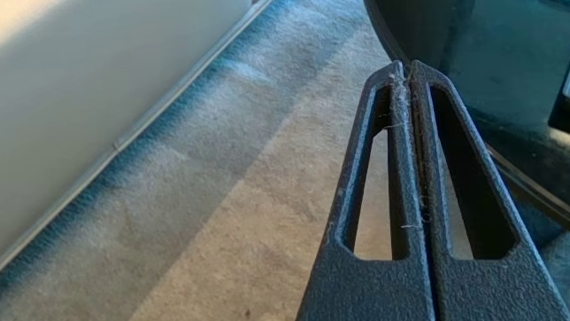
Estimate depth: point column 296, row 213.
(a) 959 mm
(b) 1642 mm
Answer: a
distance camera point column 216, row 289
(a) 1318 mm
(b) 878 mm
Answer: b
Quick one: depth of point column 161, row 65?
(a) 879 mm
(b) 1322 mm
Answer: a
